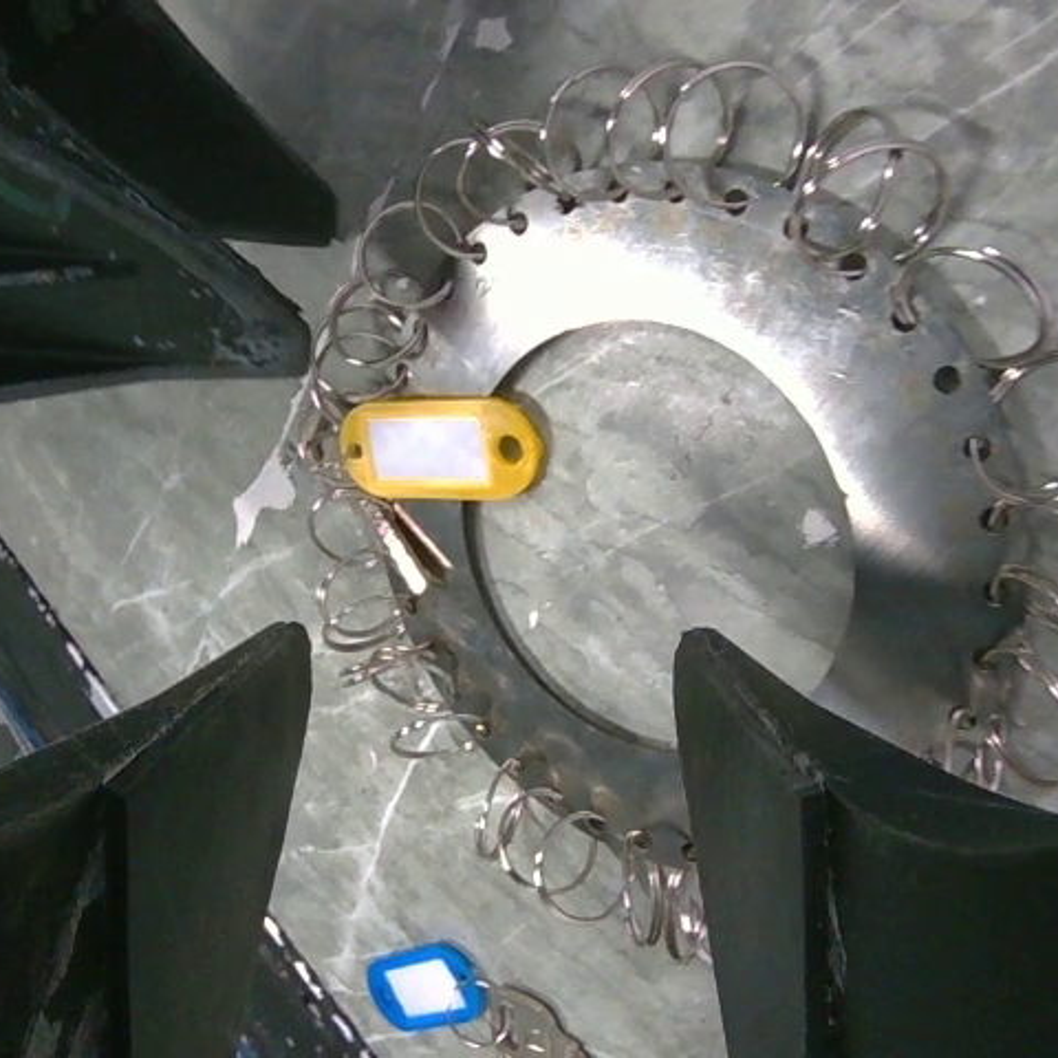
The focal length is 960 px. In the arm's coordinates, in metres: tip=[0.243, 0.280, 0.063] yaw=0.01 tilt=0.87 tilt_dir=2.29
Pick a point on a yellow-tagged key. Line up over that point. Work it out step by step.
Yellow-tagged key: at (430, 446)
Spot straight below the gripper: (661, 566)
Offset right in the picture ≈ -0.051 m
Offset up in the picture ≈ 0.020 m
Picture right, in the arm's axes = (cos(yaw), sin(yaw)) = (cos(0.01), sin(0.01)) = (1.000, 0.010)
Picture up, in the arm's axes = (-sin(yaw), cos(yaw)) = (-0.010, 1.000)
Move = offset right × picture right + offset up × picture up = -0.051 × (1.000, 0.010) + 0.020 × (-0.010, 1.000) = (-0.051, 0.019) m
Target = tip + move = (0.243, 0.280) + (-0.051, 0.019) = (0.192, 0.299) m
Length of the move = √((-0.051)² + 0.019²) = 0.054 m
Lined up already (within 0.02 m)? 0.054 ≥ 0.02, so no
